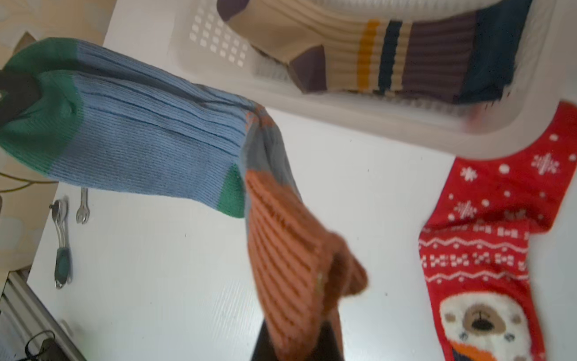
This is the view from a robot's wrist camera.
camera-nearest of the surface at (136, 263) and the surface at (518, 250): the surface at (518, 250)
